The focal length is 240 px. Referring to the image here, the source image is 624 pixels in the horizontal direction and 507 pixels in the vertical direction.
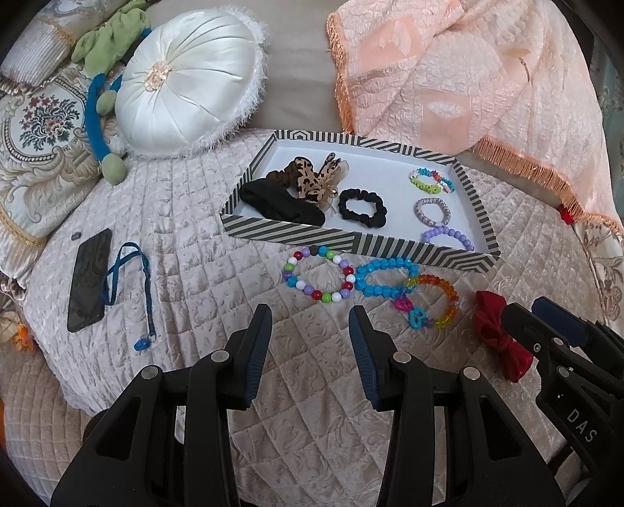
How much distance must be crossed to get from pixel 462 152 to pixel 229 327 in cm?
51.3

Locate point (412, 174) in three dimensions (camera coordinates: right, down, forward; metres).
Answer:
(0.167, -0.132, 0.351)

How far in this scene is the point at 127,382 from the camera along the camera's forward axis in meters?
0.162

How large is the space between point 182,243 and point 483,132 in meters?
0.543

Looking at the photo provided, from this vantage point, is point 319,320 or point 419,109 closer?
point 319,320

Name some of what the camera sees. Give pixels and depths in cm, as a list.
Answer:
- striped tray (351, 238): 23.8 cm

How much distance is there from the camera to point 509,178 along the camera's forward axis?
1.251ft

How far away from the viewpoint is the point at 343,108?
1.350ft

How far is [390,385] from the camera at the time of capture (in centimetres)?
6.7

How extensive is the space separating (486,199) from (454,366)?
326 millimetres

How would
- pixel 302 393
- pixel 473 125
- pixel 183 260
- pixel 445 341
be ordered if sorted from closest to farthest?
pixel 302 393
pixel 445 341
pixel 183 260
pixel 473 125

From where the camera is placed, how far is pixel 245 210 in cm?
29.7

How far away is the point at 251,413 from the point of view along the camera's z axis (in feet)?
0.517

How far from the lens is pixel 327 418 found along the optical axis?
0.510 feet

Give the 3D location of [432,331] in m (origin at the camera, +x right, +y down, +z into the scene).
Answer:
(0.118, 0.072, 0.201)

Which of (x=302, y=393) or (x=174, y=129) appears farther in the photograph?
(x=174, y=129)

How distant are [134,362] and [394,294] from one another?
26.7 centimetres

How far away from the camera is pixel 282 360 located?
18.5cm
